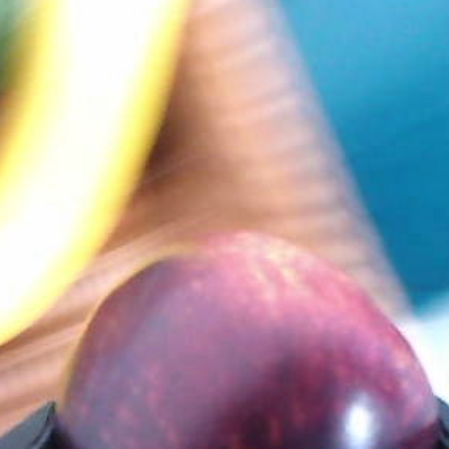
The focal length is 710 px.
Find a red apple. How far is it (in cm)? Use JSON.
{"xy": [249, 413], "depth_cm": 9.3}
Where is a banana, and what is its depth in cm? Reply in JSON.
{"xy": [43, 197], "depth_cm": 23.1}
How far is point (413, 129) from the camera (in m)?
0.302
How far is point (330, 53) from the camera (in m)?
0.305
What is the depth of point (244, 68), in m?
0.239
